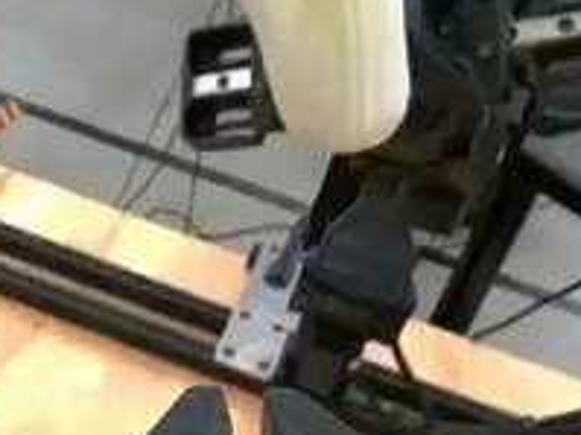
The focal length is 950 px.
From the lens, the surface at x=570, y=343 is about 260.1cm away.
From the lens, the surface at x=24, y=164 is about 247.3cm away.
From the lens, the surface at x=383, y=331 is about 73.0cm away.
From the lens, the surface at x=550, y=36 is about 38.3cm away.
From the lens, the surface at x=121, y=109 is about 281.6cm away.
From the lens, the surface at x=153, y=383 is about 74.7cm away.
